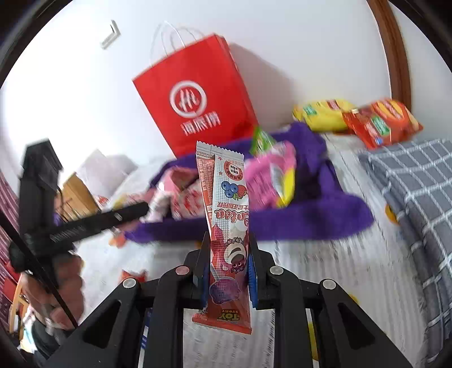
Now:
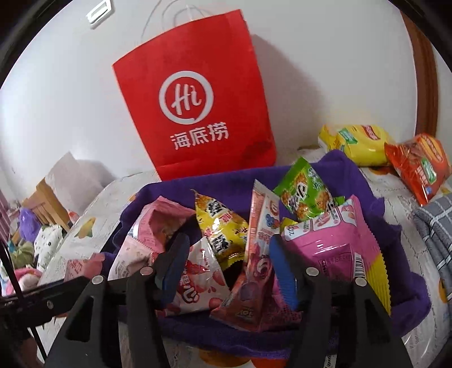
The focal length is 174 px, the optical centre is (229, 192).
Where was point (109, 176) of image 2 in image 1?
[133, 165]
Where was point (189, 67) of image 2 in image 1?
[187, 78]
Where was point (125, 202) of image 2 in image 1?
[150, 179]
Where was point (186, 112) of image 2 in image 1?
[189, 109]
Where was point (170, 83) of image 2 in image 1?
[176, 90]
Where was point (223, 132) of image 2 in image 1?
[216, 120]
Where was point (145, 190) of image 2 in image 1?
[165, 164]
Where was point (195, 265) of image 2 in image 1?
[198, 193]
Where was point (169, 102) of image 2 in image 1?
[177, 103]
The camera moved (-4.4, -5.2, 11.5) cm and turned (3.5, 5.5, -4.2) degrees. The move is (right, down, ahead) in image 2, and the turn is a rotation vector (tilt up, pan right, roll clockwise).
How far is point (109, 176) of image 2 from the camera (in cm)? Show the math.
Match in image 1: (133, 165)
Lens distortion: too large to triangulate
Depth ≈ 49.4 cm
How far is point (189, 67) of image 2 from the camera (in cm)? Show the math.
Match in image 1: (187, 78)
Lens distortion: too large to triangulate
Depth ≈ 19.1 cm
